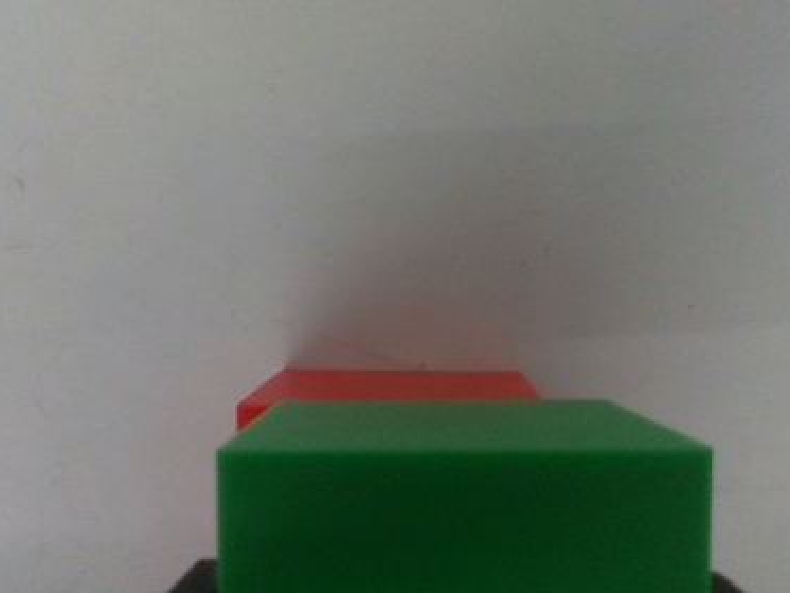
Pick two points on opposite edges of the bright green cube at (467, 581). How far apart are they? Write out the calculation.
True span: about 5.1 cm
Endpoints: (219, 581), (708, 581)
Span in the image = 708 - 219 = 489 px
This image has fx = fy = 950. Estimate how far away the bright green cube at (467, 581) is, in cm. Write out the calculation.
Depth = focal length * true span / span in the image = 950 * 5.1 / 489 = 9.9 cm
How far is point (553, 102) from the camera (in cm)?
18.7
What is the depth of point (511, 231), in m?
0.189
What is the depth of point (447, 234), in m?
0.189
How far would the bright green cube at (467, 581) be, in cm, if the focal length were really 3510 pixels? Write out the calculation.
Depth = focal length * true span / span in the image = 3510 * 5.1 / 489 = 36.6 cm
